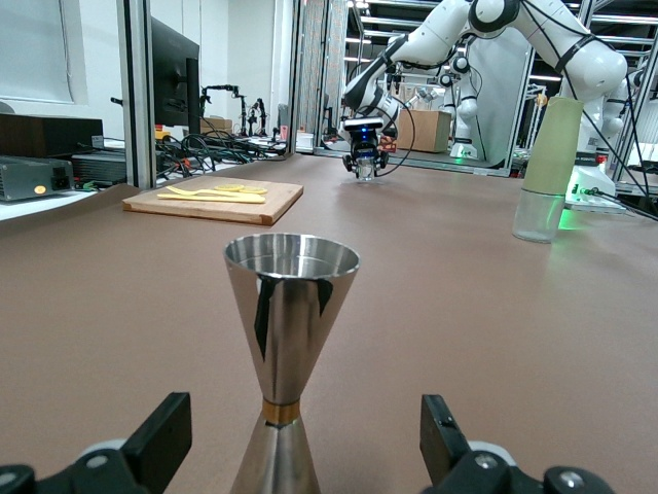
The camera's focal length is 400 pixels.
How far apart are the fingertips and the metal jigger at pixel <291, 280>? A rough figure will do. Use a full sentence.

The metal jigger at pixel <291, 280> sits 7 cm from the gripper's fingertips.

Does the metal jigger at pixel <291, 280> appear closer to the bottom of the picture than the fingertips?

No.

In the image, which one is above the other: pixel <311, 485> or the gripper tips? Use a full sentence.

The gripper tips appear above pixel <311, 485> in the image.

